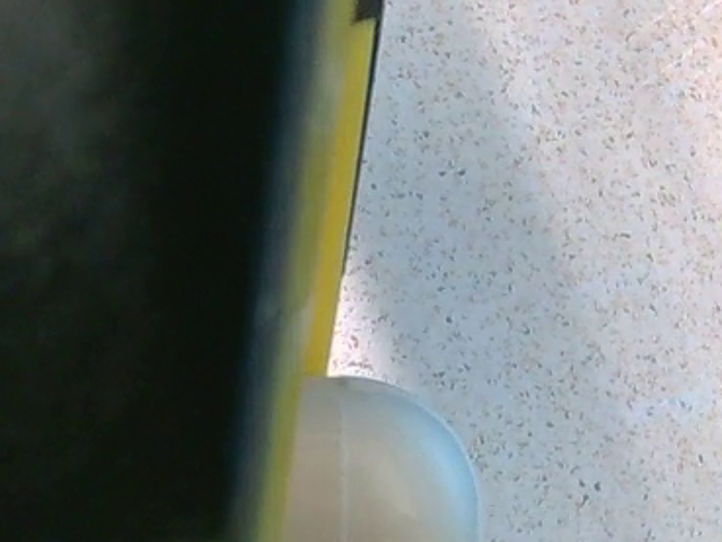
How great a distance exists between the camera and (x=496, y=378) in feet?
1.244

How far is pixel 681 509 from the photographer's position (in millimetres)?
403

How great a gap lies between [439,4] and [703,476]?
287 millimetres

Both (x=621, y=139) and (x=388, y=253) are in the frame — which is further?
(x=621, y=139)

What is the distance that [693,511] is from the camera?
40.6 centimetres

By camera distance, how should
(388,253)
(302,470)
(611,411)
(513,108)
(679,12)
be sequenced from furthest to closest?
(679,12)
(513,108)
(611,411)
(388,253)
(302,470)

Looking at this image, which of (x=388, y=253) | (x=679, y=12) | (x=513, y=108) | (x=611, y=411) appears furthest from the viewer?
(x=679, y=12)

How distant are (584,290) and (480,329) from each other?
0.069 metres

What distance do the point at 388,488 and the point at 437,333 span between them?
1.003ft

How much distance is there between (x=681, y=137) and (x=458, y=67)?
0.150 metres

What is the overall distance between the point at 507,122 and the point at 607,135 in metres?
0.066

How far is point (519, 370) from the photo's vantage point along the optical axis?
387mm

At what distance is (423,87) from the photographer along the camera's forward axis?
0.414 meters

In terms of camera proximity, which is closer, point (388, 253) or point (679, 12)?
point (388, 253)

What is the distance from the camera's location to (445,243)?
390 millimetres

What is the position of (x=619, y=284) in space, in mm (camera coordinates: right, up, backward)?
(136, -8, -429)

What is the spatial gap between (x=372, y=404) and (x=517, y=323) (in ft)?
1.080

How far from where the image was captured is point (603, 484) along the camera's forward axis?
0.387m

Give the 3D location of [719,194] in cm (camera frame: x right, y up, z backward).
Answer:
(20.8, 4.4, -48.1)

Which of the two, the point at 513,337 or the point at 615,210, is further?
the point at 615,210

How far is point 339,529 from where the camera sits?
6.7 cm

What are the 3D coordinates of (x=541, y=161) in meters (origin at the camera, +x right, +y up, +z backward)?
(0.095, 0.058, -0.432)

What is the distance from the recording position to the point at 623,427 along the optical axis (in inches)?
15.86
